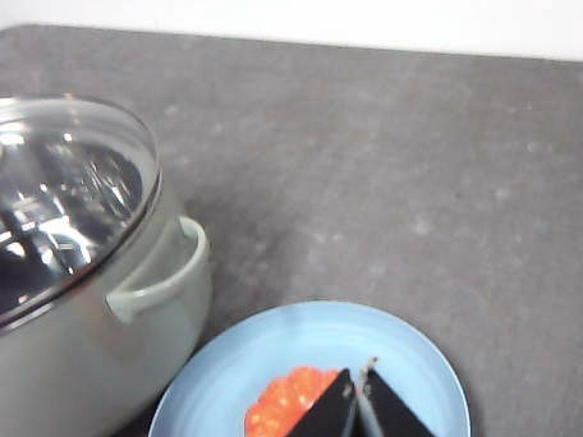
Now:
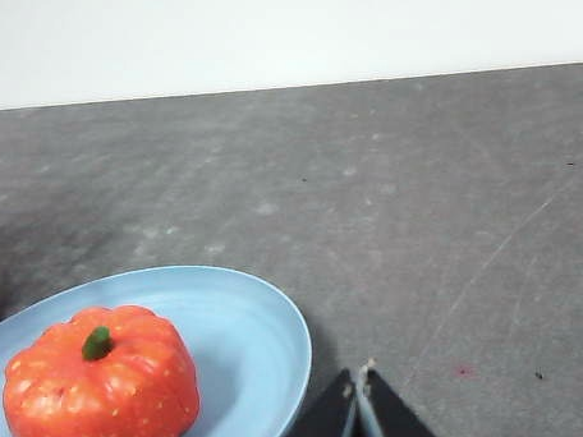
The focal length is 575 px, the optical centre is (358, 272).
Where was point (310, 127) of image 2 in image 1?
[465, 119]
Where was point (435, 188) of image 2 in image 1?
out of view
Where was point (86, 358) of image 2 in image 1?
hidden
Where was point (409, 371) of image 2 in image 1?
out of view
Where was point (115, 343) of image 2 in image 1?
hidden
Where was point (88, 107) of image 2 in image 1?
[248, 46]
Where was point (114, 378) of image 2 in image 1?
out of view
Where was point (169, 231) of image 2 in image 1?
[335, 238]
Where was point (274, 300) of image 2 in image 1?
[437, 361]
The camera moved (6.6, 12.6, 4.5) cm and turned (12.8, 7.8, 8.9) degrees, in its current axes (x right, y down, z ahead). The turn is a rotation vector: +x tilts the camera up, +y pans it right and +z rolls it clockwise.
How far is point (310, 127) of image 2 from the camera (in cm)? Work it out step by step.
In image 1: (465, 119)
Lens distortion: small
Without the rotation = (465, 119) rotated by (-12.8, -7.8, -8.9) degrees = (369, 244)
Disparity in y = 244 − 127 = 117 px
Pixels from centre = 244 − 272 = -28 px
Depth = (focal length × move down − pixels from centre × move ahead) / disparity = (575 × 12.6 − (-28) × 4.5) / 117 = (7245 − (-126)) / 117 = 7371 / 117 = 63.0 cm
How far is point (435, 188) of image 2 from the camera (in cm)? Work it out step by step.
In image 1: out of view, so can't triangulate
Estimated depth ≈ 47.0 cm
